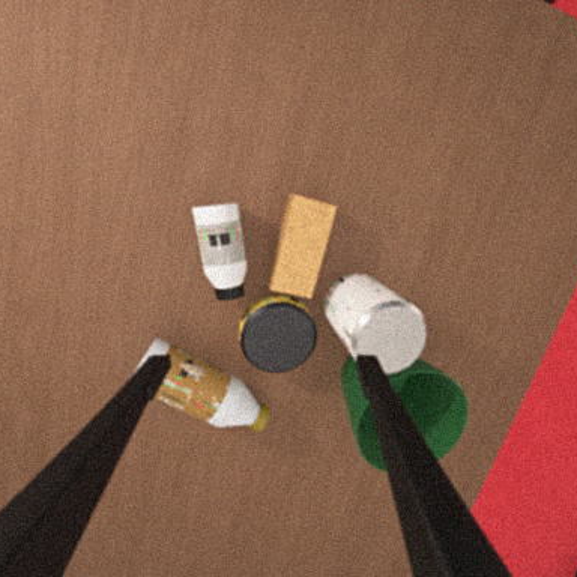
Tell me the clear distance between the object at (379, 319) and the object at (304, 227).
2.5 cm
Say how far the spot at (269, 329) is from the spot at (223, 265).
8.6 cm
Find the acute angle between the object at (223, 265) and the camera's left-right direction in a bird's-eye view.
84°
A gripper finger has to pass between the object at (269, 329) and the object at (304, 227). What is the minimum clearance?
1.0 cm
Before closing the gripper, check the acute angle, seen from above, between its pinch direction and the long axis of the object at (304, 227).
76°
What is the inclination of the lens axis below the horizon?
72°
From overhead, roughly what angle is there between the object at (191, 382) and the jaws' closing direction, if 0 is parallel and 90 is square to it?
35°
